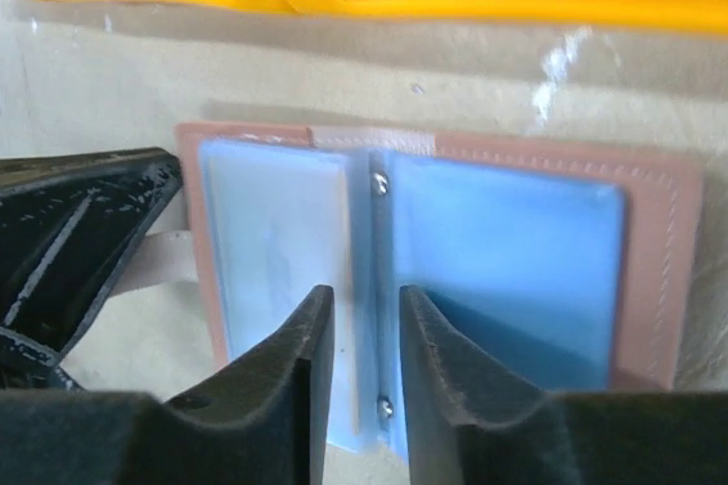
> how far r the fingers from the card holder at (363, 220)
About 2.3 centimeters.
